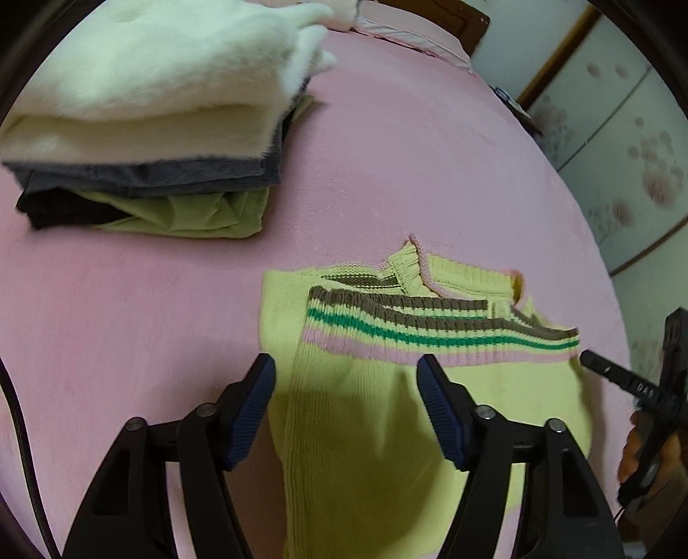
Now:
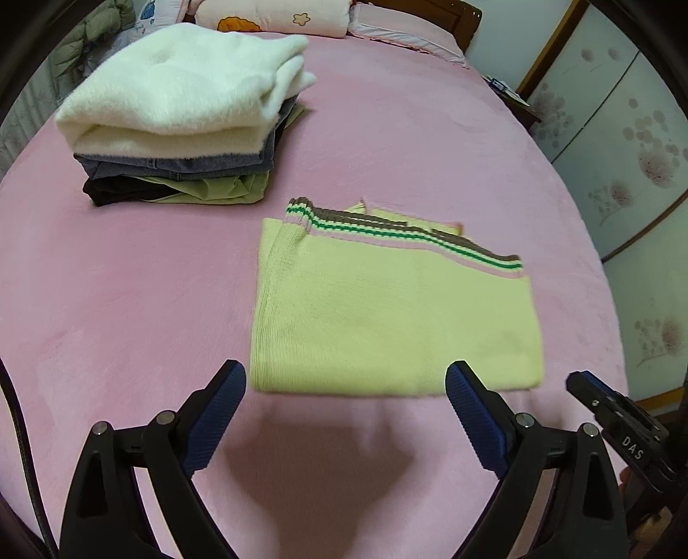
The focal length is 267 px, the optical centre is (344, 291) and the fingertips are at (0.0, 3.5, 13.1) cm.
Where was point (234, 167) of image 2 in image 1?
[217, 179]
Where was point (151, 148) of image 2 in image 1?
[81, 147]
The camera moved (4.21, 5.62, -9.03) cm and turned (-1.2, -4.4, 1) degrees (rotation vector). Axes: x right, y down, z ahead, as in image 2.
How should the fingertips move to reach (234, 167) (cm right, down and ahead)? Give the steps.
Match in image 1: (217, 179)
Lens distortion: too large to triangulate
Depth by eye ~ 21.4 cm
Right of the camera ~ -10.2 cm
Down from the camera ~ -11.6 cm
From the fingertips = (right, down, depth) - fingertips = (-10.2, -11.6, 21.4) - (0.0, 3.5, 13.1) = (-10.2, -15.1, 8.3) cm
Would closing now pinch that exact spot? no
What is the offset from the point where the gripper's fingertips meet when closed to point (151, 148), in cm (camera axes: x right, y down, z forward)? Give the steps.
Match in image 1: (81, 147)
Lens distortion: too large to triangulate
Depth by eye ~ 15.6 cm
Right of the camera ~ -16.4 cm
Down from the camera ~ -12.2 cm
From the fingertips = (right, down, depth) - fingertips = (-16.4, -12.2, 15.6) - (0.0, 3.5, 13.1) = (-16.4, -15.7, 2.5) cm
Would closing now pinch that exact spot? no
